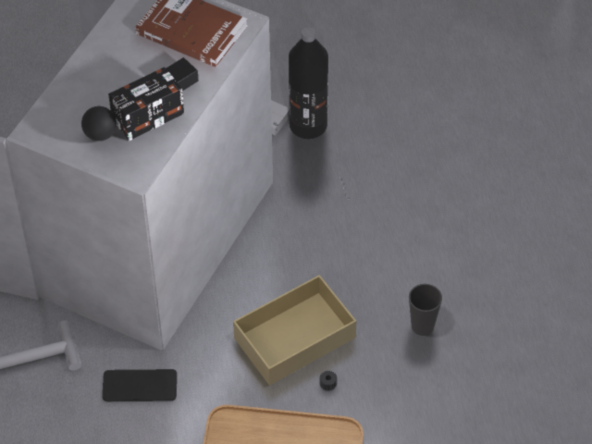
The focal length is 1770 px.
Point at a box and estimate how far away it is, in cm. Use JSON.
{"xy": [146, 103], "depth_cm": 331.3}
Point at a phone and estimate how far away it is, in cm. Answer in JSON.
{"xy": [140, 385], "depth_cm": 364.6}
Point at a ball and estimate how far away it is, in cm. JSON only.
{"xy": [98, 123], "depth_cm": 330.5}
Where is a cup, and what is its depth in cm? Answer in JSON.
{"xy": [424, 308], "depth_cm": 372.8}
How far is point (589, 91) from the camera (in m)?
4.127
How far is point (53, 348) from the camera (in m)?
3.681
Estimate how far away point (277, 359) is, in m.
3.688
